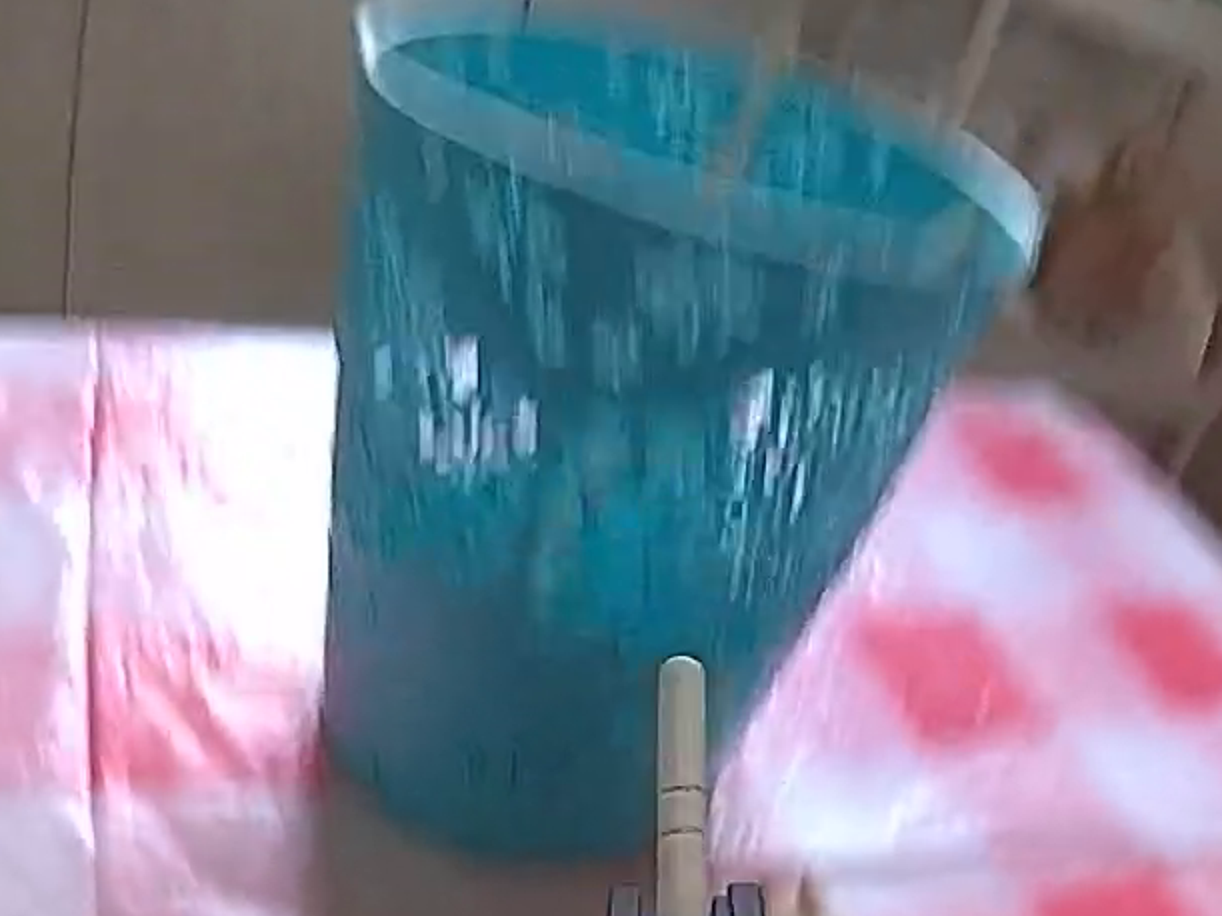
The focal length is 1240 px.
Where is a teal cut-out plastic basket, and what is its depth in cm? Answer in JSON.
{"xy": [631, 391], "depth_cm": 19.1}
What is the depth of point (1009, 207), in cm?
23.4
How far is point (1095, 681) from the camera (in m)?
0.395
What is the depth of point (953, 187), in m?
0.249
